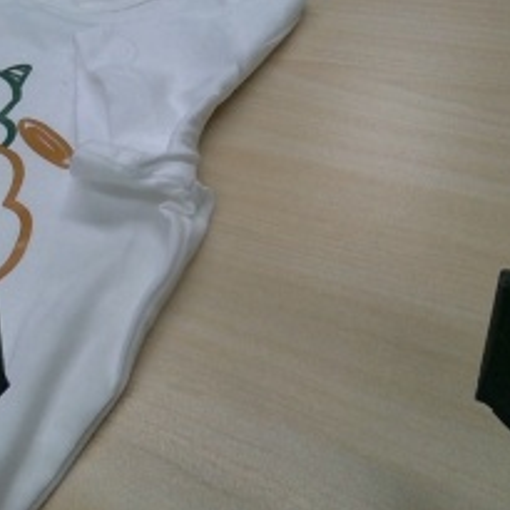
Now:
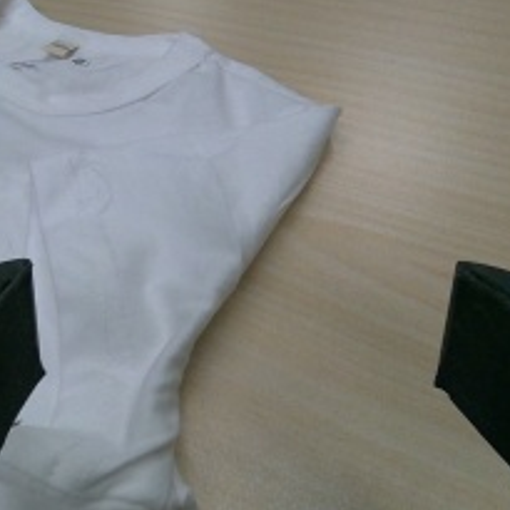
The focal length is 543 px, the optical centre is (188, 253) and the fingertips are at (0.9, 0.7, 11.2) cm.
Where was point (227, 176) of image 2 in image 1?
[225, 27]
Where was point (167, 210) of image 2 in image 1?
[181, 50]
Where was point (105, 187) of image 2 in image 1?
[132, 46]
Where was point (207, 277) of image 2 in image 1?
[213, 80]
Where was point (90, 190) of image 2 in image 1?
[121, 49]
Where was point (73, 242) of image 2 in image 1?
[112, 74]
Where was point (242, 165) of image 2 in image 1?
[236, 20]
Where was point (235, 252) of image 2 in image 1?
[233, 65]
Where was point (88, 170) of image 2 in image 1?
[118, 37]
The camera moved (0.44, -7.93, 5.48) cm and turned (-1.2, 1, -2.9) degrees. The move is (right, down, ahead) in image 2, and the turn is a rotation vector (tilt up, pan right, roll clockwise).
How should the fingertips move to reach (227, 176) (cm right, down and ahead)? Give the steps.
Same point in image 1: (225, 27)
Lens distortion: small
Without the rotation = (225, 27) rotated by (1.2, -1, 2.9) degrees = (228, 16)
Parallax in y = 16 - 176 = -160 px
Pixels from centre = 16 - 253 = -237 px
Depth = (focal length * move down - pixels from centre * move ahead) / parallax = (543 * (-7.93) - (-237) * 5.48) / (-160) = (-4305.99 - (-1298.76)) / (-160) = -3007.23 / (-160) = 18.8 cm
Right of the camera = (x - centre x) * depth / focal length = (227 - 188) * 18.8 / 543 = 1.4 cm
Down from the camera = (y - centre y) * depth / focal length = (176 - 253) * 18.8 / 543 = -2.7 cm
From the fingertips = (right, down, depth) - fingertips = (1.4, -2.7, 18.8) - (0.9, 0.7, 11.2) = (0.5, -3.4, 7.6) cm
Would closing now pinch that exact spot? no
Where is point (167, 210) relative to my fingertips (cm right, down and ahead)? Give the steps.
Same point in image 1: (181, 50)
Lens distortion: small
Without the rotation = (181, 50) rotated by (1.2, -1, 2.9) degrees = (182, 37)
Parallax in y = 37 - 210 = -173 px
Pixels from centre = 37 - 253 = -216 px
Depth = (focal length * move down - pixels from centre * move ahead) / parallax = (543 * (-7.93) - (-216) * 5.48) / (-173) = (-4305.99 - (-1183.68)) / (-173) = -3122.31 / (-173) = 18.0 cm
Right of the camera = (x - centre x) * depth / focal length = (167 - 188) * 18.0 / 543 = -0.7 cm
Down from the camera = (y - centre y) * depth / focal length = (210 - 253) * 18.0 / 543 = -1.4 cm
From the fingertips = (right, down, depth) - fingertips = (-0.7, -1.4, 18.0) - (0.9, 0.7, 11.2) = (-1.6, -2.1, 6.8) cm
Would closing now pinch that exact spot? no
